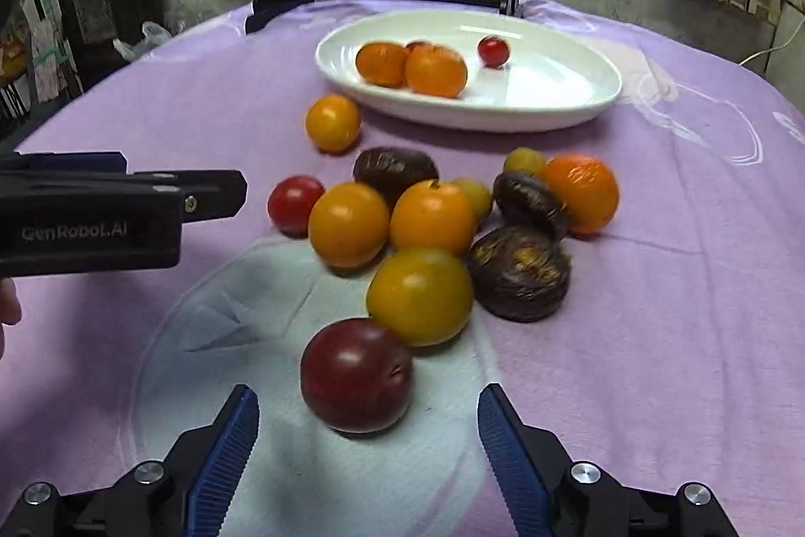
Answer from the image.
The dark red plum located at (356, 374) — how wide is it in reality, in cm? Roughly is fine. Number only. 4
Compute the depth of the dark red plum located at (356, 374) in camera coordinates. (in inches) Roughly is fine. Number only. 5
